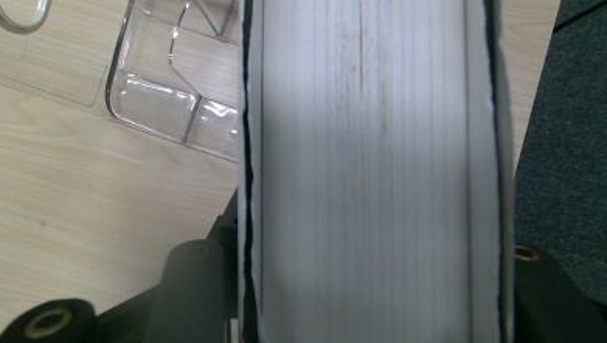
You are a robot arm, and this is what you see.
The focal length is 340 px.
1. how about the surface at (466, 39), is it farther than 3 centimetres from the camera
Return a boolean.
True
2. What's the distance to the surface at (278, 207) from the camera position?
6.4 centimetres
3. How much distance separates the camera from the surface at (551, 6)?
29.5 centimetres
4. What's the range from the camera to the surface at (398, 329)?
6.1 centimetres
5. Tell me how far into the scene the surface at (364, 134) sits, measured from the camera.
6.3 centimetres
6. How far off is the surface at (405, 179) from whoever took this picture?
6.2 centimetres
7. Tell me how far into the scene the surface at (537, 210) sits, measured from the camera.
95.1 centimetres
